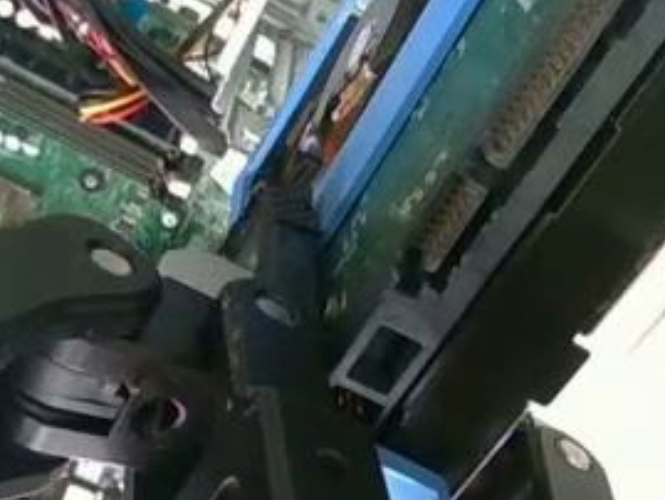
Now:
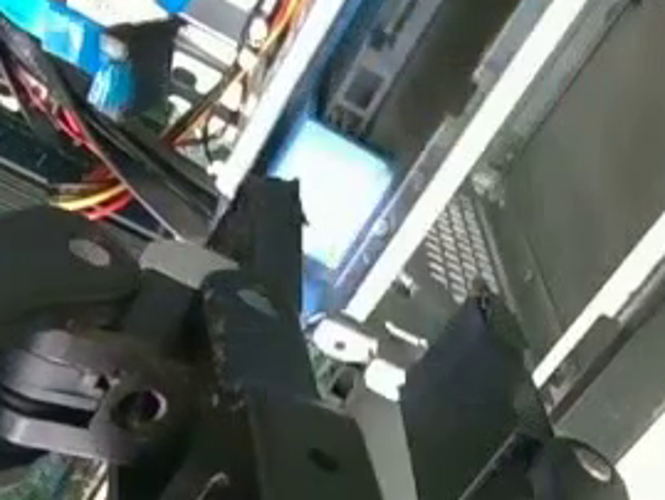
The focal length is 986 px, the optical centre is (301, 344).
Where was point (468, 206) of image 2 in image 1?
hidden
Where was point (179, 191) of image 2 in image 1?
[187, 96]
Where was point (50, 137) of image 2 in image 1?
[80, 57]
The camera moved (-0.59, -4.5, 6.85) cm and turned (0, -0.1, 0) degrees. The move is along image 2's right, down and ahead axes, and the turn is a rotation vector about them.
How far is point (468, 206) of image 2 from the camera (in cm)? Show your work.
In image 1: hidden, so can't triangulate
Depth by eye ≈ 33.5 cm
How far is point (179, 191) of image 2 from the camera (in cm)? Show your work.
In image 1: (187, 96)
Lens distortion: small
Corrected for the turn = (187, 96) rotated by (0, 0.1, 0) degrees = (189, 96)
Parallax in y = 96 − 191 = -95 px
Pixels from centre = 96 − 344 = -248 px
Depth = (focal length × move down − pixels from centre × move ahead) ÷ parallax = (986 × (-4.5) − (-248) × 6.85) ÷ (-95) = (-4437 − (-1698.8)) ÷ (-95) = -2738.2 ÷ (-95) = 28.8 cm
